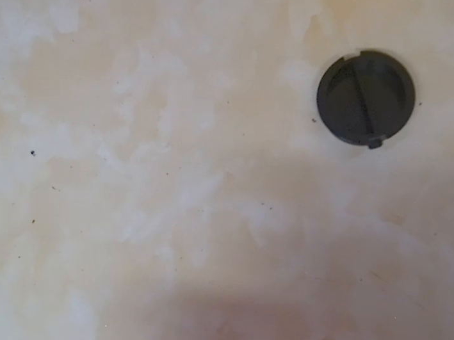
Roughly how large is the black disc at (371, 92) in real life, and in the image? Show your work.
Real span ≈ 3.7 cm
Opposite edges: (328, 127), (403, 67)
Span in the image = √((403 - 328)² + (127 - 67)²) = 96 px
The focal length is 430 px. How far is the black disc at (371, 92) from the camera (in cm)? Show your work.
Depth = focal length · real span / span in the image = 430 · 3.7 / 96 = 16.6 cm
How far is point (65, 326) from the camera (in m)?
0.189
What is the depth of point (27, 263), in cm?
19.9
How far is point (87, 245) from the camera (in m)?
0.194
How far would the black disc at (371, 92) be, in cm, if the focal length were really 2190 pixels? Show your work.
Depth = focal length · real span / span in the image = 2190 · 3.7 / 96 = 84.4 cm
